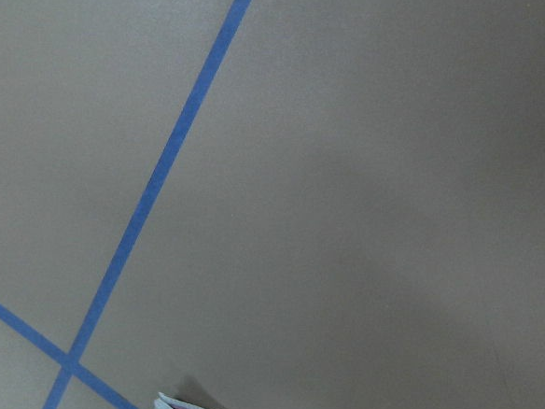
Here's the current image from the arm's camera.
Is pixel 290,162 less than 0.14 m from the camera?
no
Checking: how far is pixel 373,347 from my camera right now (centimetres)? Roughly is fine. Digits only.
25
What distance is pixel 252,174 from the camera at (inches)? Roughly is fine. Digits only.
11
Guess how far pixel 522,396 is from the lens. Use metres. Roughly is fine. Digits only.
0.23
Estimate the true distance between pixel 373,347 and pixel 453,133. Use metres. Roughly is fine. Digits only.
0.13
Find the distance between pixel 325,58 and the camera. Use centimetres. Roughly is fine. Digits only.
25
